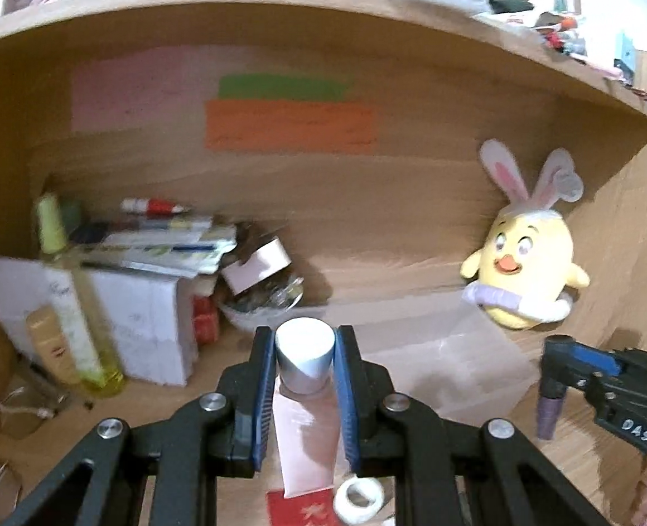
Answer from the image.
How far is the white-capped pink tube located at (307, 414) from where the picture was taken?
Roughly 12.1 cm from the viewpoint.
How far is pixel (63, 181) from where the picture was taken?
Roughly 34.3 cm from the viewpoint.
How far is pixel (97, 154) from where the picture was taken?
Roughly 34.2 cm from the viewpoint.
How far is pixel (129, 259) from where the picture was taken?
Roughly 29.2 cm from the viewpoint.
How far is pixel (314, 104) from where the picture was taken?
Roughly 38.0 cm from the viewpoint.
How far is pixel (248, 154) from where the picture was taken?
Roughly 39.3 cm from the viewpoint.
